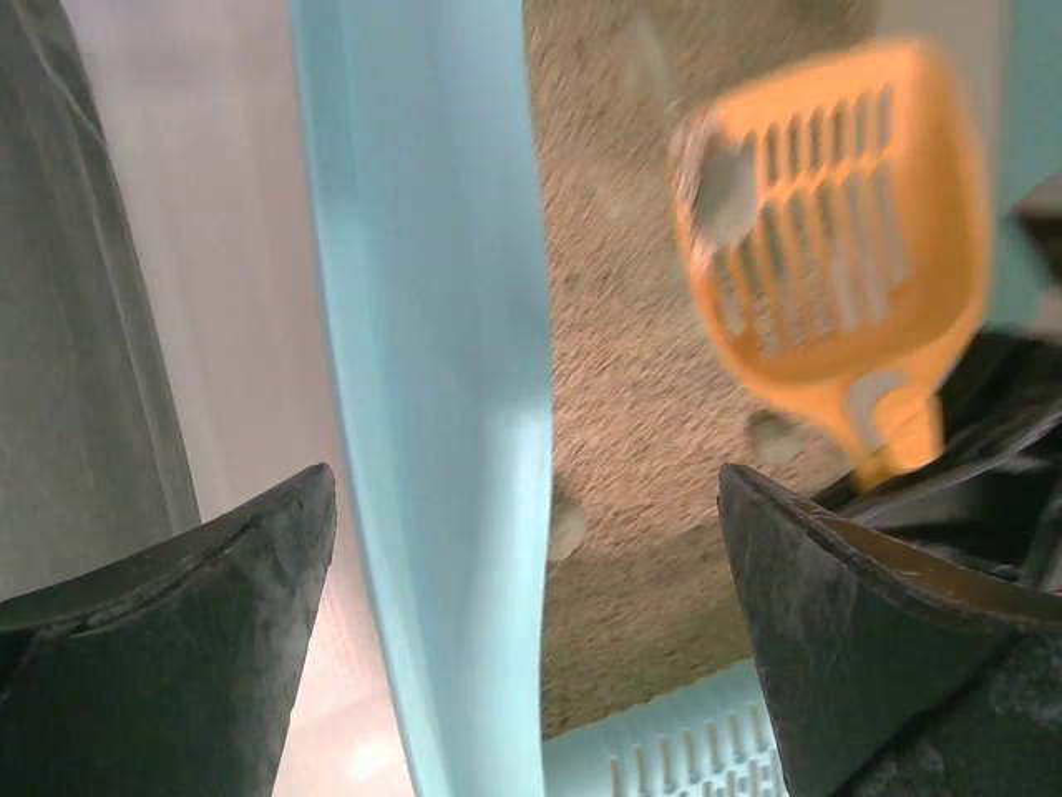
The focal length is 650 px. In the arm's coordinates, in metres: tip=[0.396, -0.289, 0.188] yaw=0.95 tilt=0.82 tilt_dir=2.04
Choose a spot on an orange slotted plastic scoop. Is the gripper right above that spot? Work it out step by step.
Orange slotted plastic scoop: pixel (847, 306)
Where the gripper would land: (472, 448)
Offset right in the picture ≈ 0.146 m
Offset up in the picture ≈ 0.036 m
Picture right, in the arm's axes = (cos(yaw), sin(yaw)) = (cos(0.95), sin(0.95)) = (0.582, 0.813)
Picture up, in the arm's axes = (-sin(yaw), cos(yaw)) = (-0.813, 0.582)
Move = offset right × picture right + offset up × picture up = 0.146 × (0.582, 0.813) + 0.036 × (-0.813, 0.582) = (0.056, 0.140) m
Goal = tip + move = (0.396, -0.289) + (0.056, 0.140) = (0.452, -0.149) m
Length of the move = √(0.056² + 0.140²) = 0.151 m
Lined up (within 0.02 m)? 0.151 ≥ 0.02, so no
